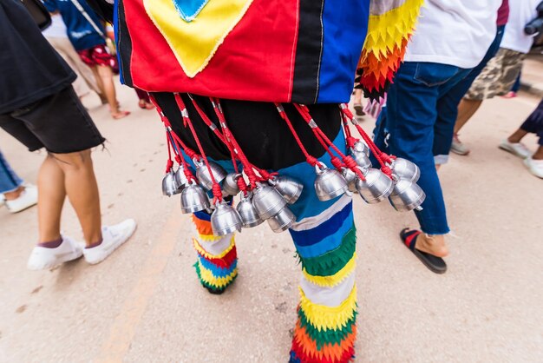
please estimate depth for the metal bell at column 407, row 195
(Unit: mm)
710 mm
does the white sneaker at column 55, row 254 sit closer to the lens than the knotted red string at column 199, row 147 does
nope
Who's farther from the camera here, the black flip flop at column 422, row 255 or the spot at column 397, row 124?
the black flip flop at column 422, row 255
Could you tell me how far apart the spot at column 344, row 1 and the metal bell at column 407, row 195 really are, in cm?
38.6 cm
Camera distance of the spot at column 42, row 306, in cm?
128.6 cm
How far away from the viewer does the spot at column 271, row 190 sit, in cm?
66.7 cm
